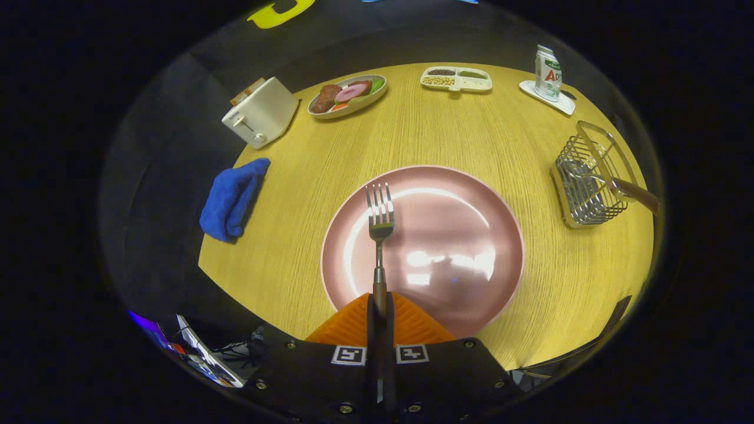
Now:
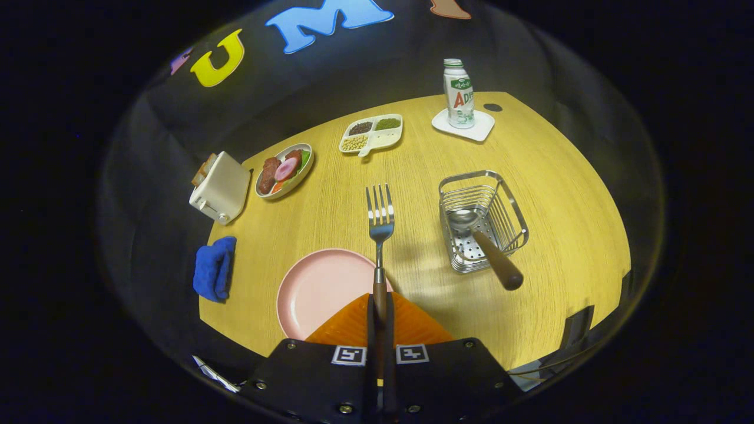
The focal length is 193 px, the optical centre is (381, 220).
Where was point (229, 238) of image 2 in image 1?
[261, 160]
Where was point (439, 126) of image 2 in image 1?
[528, 91]
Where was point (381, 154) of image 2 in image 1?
[471, 96]
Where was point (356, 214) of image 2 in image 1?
[450, 140]
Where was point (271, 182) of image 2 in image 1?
[330, 104]
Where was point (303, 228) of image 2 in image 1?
[373, 148]
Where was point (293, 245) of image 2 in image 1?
[354, 167]
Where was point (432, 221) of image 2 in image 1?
[542, 165]
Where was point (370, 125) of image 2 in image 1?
[452, 72]
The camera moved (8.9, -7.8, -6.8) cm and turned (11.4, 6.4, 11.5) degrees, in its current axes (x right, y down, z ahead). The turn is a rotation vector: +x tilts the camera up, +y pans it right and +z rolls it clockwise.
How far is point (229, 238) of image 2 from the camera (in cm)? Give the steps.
Same point in image 1: (261, 160)
Lens distortion: too large to triangulate
Estimated depth ~ 40.0 cm
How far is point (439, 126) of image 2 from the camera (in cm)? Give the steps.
Same point in image 1: (528, 91)
Lens distortion: too large to triangulate
Estimated depth ~ 38.3 cm
